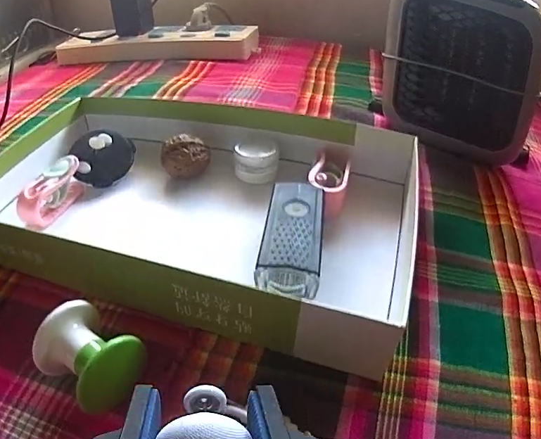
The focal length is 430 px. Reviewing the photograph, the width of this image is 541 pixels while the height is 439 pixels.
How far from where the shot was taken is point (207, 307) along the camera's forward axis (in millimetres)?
163

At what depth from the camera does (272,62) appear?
1.513 feet

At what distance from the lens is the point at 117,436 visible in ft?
0.281

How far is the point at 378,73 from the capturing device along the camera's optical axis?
0.451m

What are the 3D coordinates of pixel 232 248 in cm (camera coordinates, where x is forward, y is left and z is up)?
(21.7, 1.9, -1.5)

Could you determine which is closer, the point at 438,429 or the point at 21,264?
the point at 438,429

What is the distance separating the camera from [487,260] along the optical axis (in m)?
0.222

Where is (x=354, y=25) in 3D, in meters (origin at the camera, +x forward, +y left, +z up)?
(0.554, -0.123, 0.270)

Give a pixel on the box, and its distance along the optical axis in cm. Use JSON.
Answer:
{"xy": [238, 304], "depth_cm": 15.5}

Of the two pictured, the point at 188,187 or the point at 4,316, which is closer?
the point at 4,316

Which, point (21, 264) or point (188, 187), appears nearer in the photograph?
point (21, 264)

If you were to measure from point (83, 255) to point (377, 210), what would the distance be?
6.30 inches

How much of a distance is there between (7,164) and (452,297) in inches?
10.51

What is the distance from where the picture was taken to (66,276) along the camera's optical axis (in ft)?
0.601

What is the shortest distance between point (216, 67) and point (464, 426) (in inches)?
15.87

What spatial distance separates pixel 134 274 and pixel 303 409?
0.278 ft

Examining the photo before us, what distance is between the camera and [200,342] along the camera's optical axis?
0.567 feet

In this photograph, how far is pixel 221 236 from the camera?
22.4cm
